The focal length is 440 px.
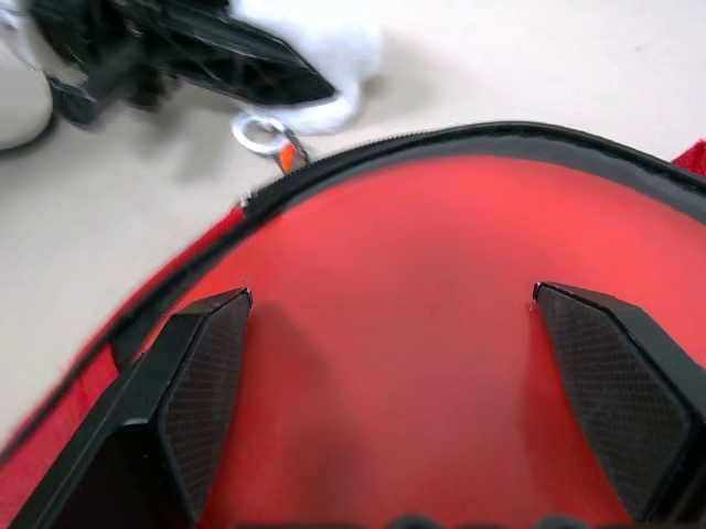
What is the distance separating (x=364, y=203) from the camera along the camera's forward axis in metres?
0.125

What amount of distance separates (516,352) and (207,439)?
69 mm

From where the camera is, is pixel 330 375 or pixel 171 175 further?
pixel 171 175

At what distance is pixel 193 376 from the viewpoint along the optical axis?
2.74 inches

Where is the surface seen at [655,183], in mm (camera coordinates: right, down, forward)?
(96, -25, 134)

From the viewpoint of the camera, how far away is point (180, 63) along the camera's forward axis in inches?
6.68

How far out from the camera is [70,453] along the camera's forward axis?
0.056 m

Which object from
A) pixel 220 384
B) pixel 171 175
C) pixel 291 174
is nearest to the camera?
pixel 220 384

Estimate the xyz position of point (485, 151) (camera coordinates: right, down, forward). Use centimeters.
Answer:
(4.5, -3.6, 13.9)

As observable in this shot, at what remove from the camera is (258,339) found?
10.3 centimetres

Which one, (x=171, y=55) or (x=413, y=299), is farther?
(x=171, y=55)

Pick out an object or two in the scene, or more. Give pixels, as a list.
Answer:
- small metal zip ring [266, 139]

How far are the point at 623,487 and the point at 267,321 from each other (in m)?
0.077

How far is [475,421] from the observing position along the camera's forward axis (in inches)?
3.58

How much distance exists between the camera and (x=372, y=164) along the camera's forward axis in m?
0.135

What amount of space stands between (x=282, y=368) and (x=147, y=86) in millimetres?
151

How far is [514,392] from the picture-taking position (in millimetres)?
94

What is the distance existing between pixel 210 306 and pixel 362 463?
0.141ft
